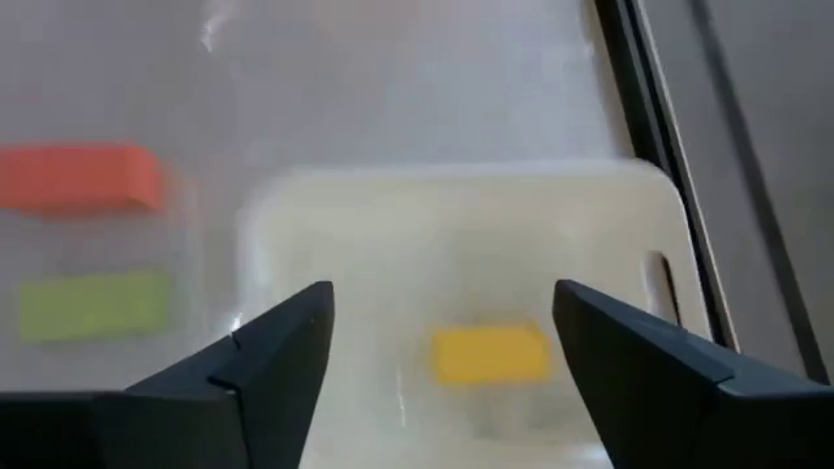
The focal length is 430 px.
Input: Should someone behind the camera, looking the same way, grab the light green block seen at (87, 306) with their left or right hand if they want to reach across their body?
Output: right
Input: If the yellow block seen at (485, 356) and the light green block seen at (87, 306) were both pushed rightward across the camera's view, which of the light green block seen at (87, 306) or the yellow block seen at (485, 356) would be in the lead?
Output: the yellow block
